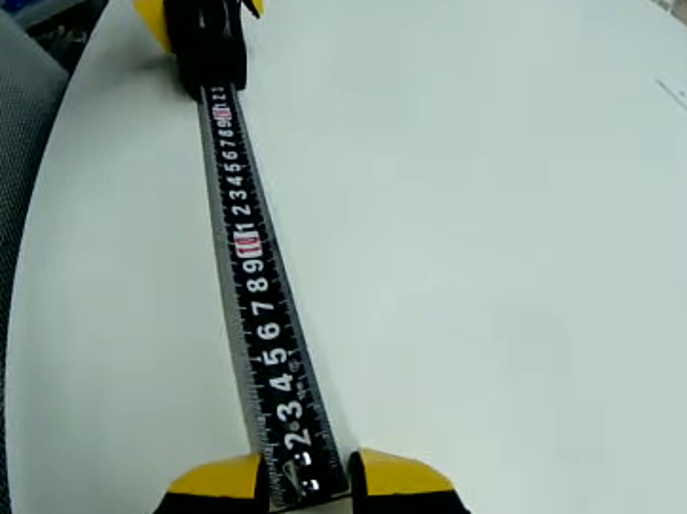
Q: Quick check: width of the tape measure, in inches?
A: 1.0 inches
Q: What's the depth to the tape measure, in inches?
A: 5.1 inches
